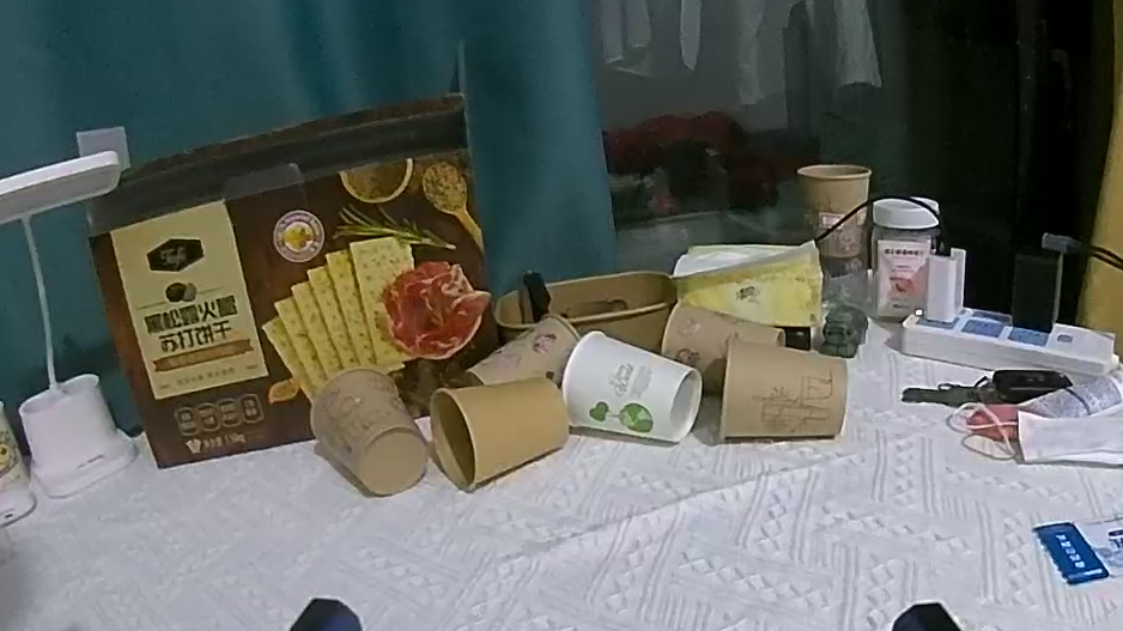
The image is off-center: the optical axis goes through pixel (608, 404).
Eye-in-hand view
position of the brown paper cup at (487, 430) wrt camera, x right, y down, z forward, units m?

-0.088, 0.017, 0.475

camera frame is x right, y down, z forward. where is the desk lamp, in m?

-0.512, 0.035, 0.547

